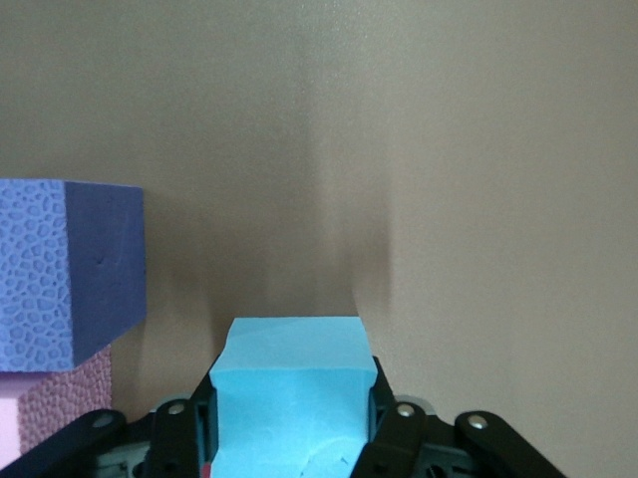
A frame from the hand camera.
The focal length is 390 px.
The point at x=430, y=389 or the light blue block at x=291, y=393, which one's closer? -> the light blue block at x=291, y=393
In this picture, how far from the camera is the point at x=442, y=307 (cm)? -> ~18.7 cm
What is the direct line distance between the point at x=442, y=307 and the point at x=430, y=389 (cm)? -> ~4.2 cm
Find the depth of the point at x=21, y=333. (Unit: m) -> ~0.116 m
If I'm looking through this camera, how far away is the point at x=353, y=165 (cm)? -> ~17.8 cm
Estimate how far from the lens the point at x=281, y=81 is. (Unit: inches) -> ~6.8 in
